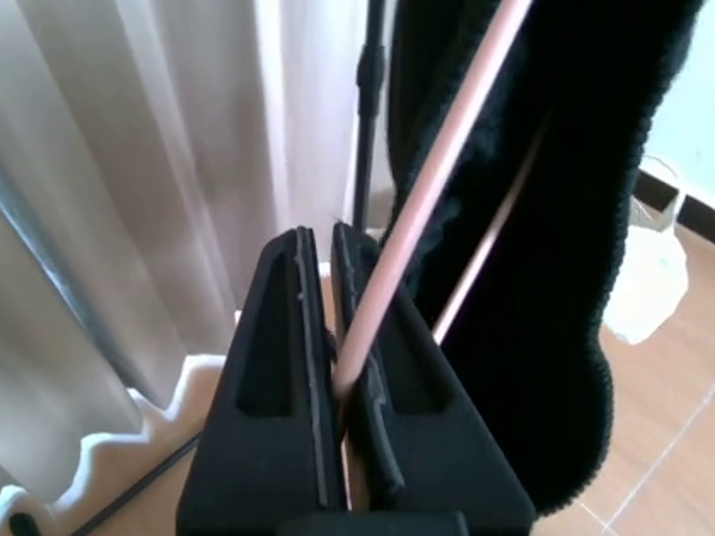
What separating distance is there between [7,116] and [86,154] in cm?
17.0

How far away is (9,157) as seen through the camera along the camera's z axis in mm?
590

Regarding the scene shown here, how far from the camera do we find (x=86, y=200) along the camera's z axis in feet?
2.440

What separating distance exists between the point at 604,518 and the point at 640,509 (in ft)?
0.255

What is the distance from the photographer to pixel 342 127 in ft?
3.611

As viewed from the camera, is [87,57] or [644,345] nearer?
[87,57]

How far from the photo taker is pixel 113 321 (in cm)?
88.9

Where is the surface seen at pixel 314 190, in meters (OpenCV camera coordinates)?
(-0.098, -0.173, 1.233)

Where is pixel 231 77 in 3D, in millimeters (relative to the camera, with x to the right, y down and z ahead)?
(-190, -285, 813)

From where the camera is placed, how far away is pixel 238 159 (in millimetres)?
954

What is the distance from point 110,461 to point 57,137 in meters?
0.809

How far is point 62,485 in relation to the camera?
1.093m

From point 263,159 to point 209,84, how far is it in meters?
0.183

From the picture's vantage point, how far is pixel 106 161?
75.7cm

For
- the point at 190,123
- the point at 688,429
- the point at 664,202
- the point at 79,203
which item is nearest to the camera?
the point at 79,203

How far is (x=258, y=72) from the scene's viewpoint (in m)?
0.819

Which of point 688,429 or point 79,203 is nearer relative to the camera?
point 79,203

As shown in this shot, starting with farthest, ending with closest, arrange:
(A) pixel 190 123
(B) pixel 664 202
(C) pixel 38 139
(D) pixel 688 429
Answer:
(B) pixel 664 202, (D) pixel 688 429, (A) pixel 190 123, (C) pixel 38 139

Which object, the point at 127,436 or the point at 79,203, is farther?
the point at 127,436

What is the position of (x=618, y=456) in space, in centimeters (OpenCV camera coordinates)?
(54.6, 40.0, 125.9)

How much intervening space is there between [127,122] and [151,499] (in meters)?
0.817

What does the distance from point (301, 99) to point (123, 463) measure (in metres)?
0.866

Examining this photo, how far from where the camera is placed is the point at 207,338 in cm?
121.9
